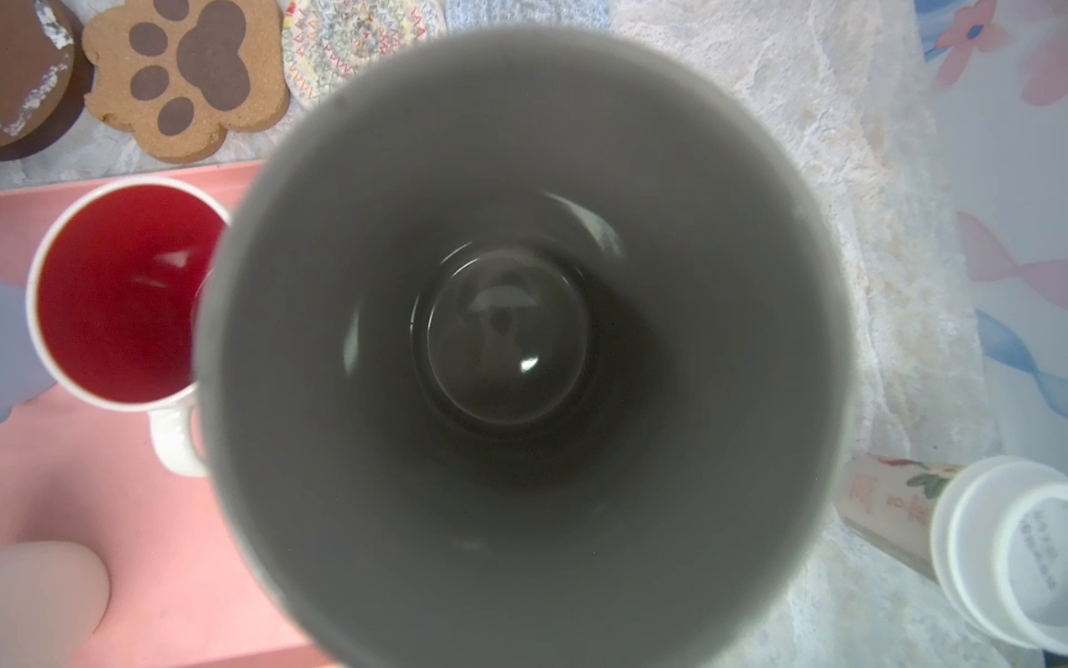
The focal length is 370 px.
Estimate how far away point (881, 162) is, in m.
0.25
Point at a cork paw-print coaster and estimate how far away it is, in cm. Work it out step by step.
Position in the image: (187, 59)
Endpoints: (95, 81), (284, 81)
Size in the image = 284 - 95 = 189 px
True size ≈ 12.0 cm
Distance from the camera = focal length × true size / size in the image = 370 × 12.0 / 189 = 23.5 cm
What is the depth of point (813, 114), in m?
0.25
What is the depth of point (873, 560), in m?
0.23
